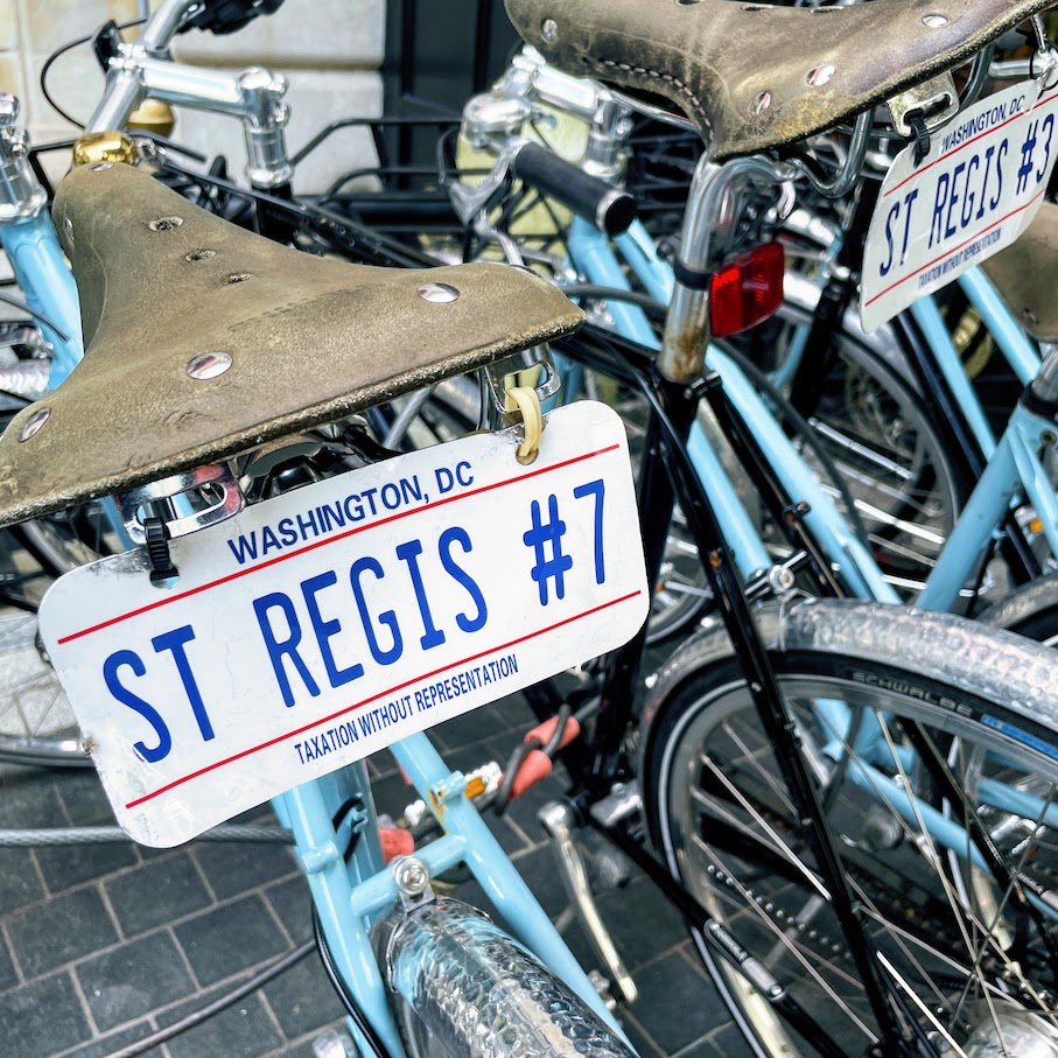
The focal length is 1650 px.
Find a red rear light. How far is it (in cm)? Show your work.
Location: (747, 291)
Endpoints: (713, 335), (782, 244)
Size in pixels = sqrt((782 - 713)**2 + (335 - 244)**2) = 114 px
Actual size ~ 5.7 cm
Distance from the camera = focal length * actual size / size in pixels = 1650 * 5.7 / 114 = 82.5 cm
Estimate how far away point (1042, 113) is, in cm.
82.8
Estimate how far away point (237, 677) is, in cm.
63.6
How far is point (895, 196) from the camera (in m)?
0.762
